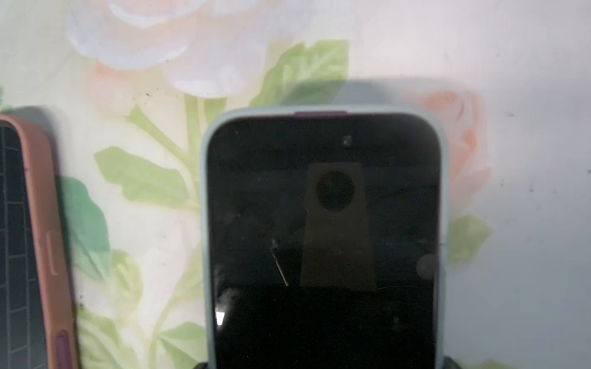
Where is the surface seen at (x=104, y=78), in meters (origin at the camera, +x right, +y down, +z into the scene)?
(-0.086, -0.044, 0.137)

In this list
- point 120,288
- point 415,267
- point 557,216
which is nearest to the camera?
point 415,267

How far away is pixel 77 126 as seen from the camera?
0.136 m

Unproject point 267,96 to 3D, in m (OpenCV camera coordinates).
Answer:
(-0.012, -0.035, 0.125)

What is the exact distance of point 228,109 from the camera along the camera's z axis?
0.416 ft

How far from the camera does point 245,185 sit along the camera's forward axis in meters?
0.088

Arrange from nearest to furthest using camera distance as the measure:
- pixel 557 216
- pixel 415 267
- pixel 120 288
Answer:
1. pixel 415 267
2. pixel 557 216
3. pixel 120 288

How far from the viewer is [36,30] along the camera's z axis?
0.478 ft

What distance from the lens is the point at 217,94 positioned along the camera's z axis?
12.9 cm

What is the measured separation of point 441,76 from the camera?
0.376 feet

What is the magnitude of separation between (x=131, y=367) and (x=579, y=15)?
23.3 cm

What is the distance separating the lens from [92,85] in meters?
0.138

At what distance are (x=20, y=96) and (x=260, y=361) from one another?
158 millimetres

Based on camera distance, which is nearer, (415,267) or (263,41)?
(415,267)

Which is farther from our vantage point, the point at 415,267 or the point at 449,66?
the point at 449,66

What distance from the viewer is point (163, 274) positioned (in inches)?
4.78

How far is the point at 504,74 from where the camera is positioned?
4.37 inches

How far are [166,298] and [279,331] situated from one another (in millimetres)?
63

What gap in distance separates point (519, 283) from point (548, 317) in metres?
0.016

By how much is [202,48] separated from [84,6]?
0.061 m

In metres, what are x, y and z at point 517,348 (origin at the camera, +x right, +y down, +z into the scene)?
(0.088, 0.060, 0.096)

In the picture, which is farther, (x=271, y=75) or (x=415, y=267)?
(x=271, y=75)

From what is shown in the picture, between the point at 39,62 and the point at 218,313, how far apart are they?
0.143m
